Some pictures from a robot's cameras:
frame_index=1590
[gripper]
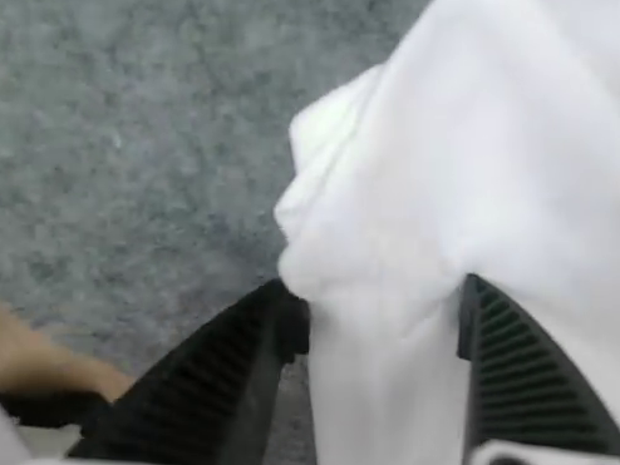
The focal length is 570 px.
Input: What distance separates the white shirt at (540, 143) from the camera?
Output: 102 mm
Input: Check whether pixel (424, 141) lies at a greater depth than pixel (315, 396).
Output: No
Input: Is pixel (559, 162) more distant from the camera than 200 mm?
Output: No
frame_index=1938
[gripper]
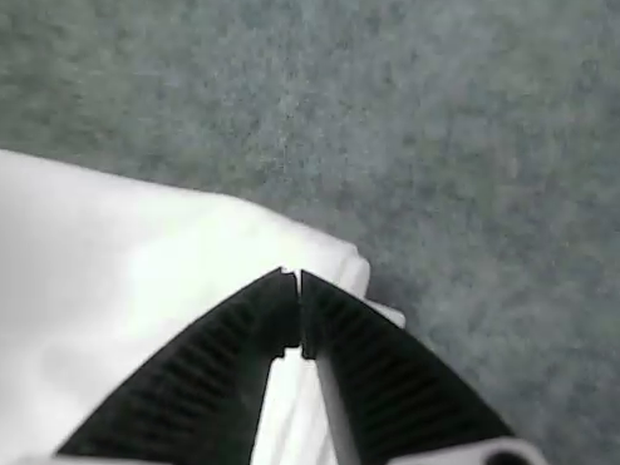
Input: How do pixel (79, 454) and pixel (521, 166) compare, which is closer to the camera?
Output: Pixel (79, 454)
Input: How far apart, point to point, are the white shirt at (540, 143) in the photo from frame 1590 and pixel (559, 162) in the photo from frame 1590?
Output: 5 mm
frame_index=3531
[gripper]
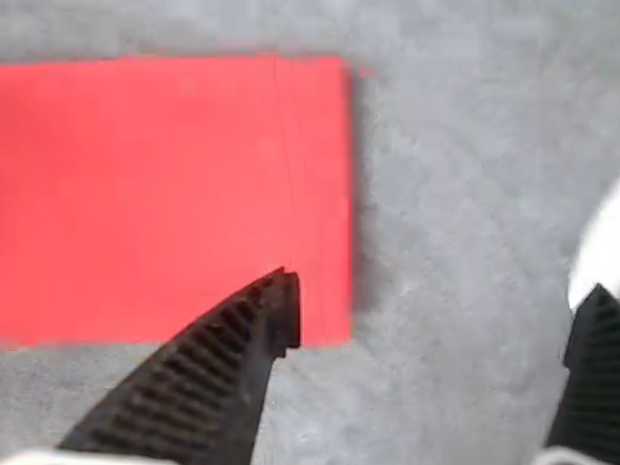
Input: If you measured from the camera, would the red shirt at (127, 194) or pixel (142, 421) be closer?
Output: Pixel (142, 421)
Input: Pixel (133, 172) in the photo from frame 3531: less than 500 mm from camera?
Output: Yes
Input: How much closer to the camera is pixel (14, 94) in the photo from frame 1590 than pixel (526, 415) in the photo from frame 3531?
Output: 152 mm
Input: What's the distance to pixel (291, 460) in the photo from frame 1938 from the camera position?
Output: 195 mm
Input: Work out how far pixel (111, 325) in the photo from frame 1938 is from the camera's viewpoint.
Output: 184 mm
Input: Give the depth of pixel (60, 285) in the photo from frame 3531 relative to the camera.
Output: 242 mm
